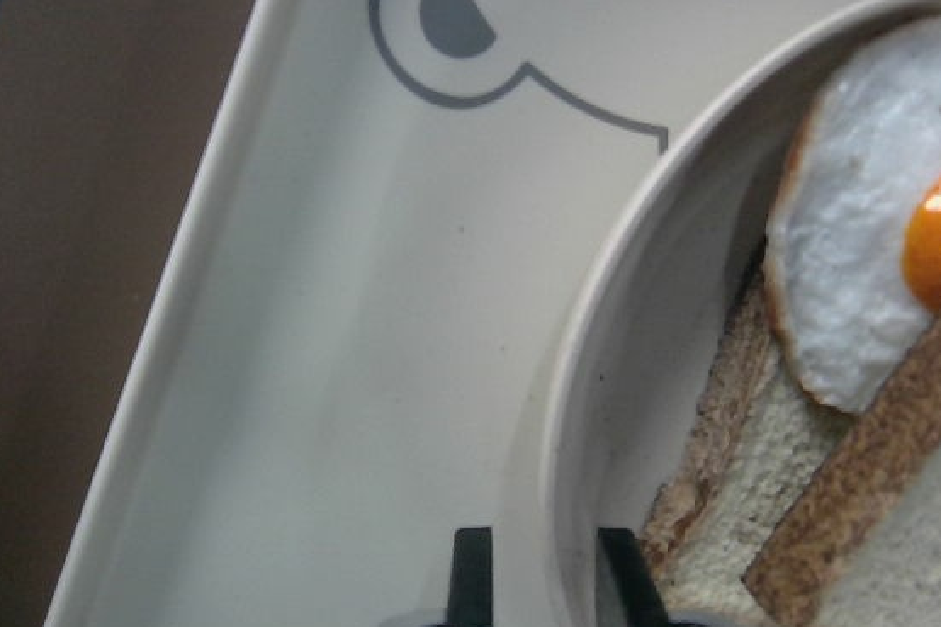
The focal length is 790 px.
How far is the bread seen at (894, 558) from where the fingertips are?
Around 7.2 cm.
